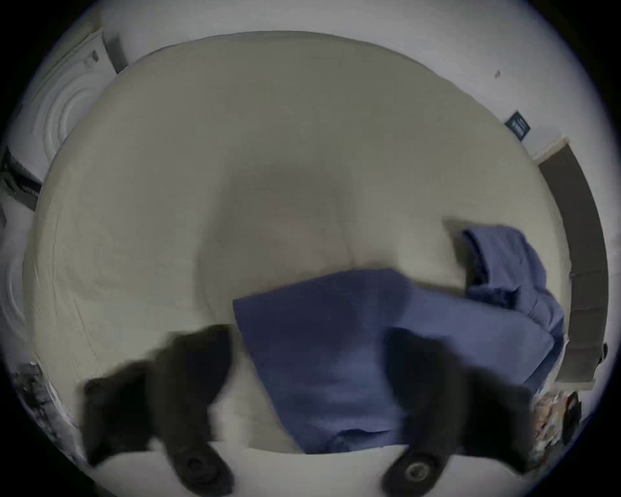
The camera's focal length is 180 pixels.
In this image, the depth of the spot at pixel <329, 190> is roughly 0.140 m.
The distance from the camera to the spot at pixel <217, 114> is 0.150 m.
The spot at pixel <355, 248> appears at a camera distance of 0.131 m.
The photo places the spot at pixel <288, 162> at a depth of 0.142 m.
Between the spot at pixel <274, 152> and the spot at pixel <197, 308>, the nearer to the camera turns out to be the spot at pixel <197, 308>.
The range from the camera to the spot at pixel <223, 98> is 0.159 m.
The spot at pixel <355, 248> lies at a distance from the spot at pixel <274, 152> of about 0.106 m.
